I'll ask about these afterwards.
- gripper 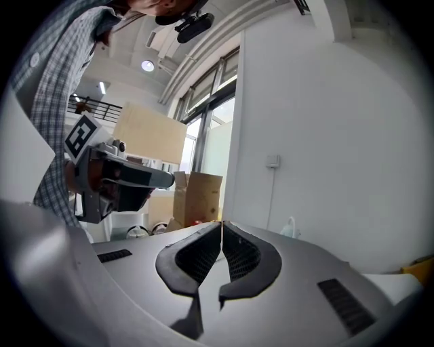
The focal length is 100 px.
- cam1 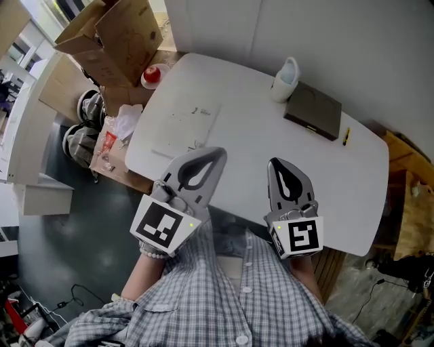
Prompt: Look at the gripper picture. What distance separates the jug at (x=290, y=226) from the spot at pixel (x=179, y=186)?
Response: 0.769 m

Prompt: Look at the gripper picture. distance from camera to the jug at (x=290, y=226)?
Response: 0.315 m

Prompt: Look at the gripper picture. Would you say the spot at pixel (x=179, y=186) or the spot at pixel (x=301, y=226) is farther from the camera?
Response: the spot at pixel (x=179, y=186)

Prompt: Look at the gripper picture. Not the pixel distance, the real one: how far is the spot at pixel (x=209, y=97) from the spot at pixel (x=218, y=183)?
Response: 1.874 m

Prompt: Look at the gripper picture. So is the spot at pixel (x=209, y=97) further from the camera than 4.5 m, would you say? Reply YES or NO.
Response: NO

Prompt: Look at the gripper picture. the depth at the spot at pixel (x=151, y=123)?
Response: 1.147 m

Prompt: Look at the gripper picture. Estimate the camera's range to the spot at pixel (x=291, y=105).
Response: 0.540 m

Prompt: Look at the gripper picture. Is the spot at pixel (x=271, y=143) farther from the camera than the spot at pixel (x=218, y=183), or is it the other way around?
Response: the spot at pixel (x=218, y=183)

